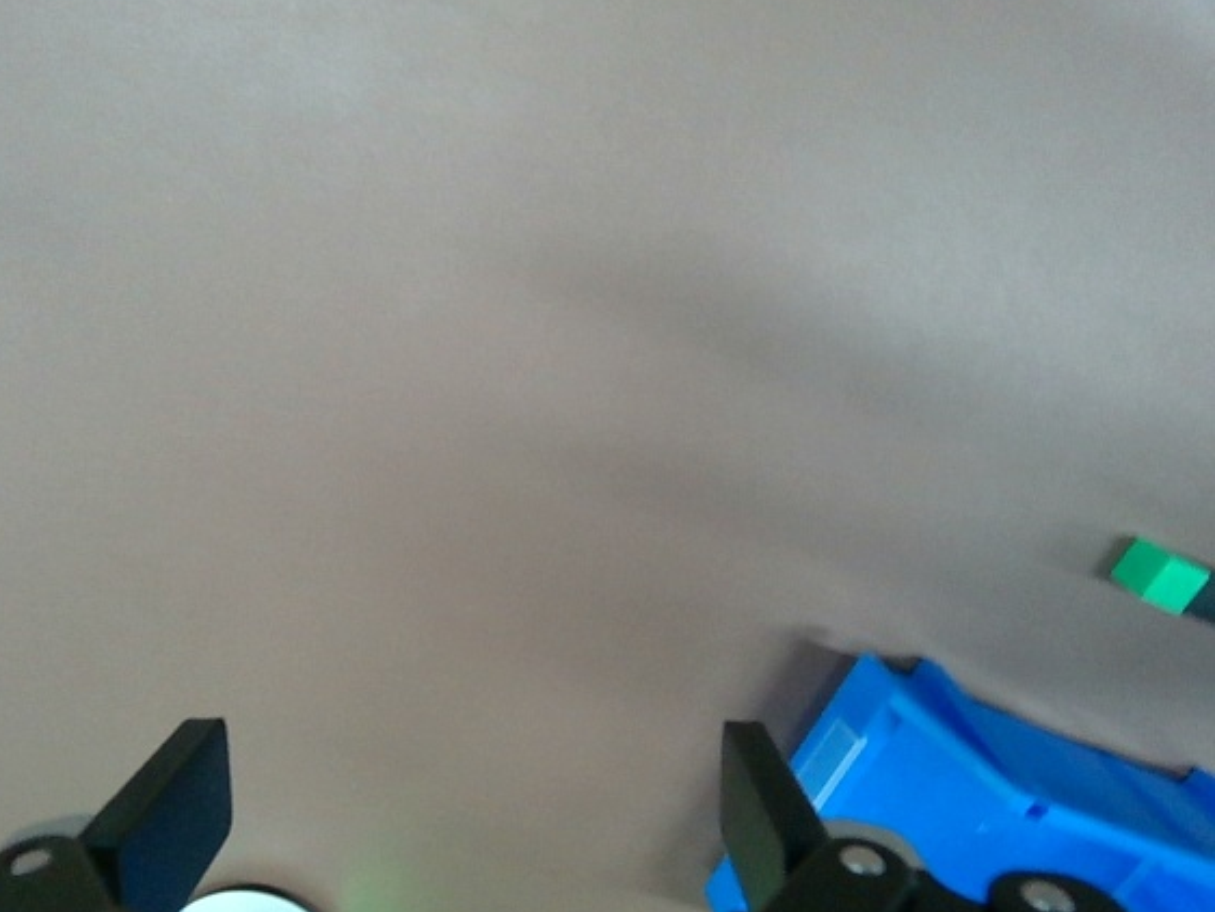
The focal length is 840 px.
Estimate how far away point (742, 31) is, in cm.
47.4
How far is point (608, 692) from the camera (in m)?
0.620
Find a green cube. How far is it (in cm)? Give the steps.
Position in the image: (1159, 578)
Endpoints: (1147, 602), (1171, 553)
Apparent size = sqrt((1171 - 1147)^2 + (602 - 553)^2) = 55 px
Real size ≈ 3.7 cm
Depth = focal length * real size / apparent size = 840 * 3.7 / 55 = 56.5 cm
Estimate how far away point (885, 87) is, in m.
0.485
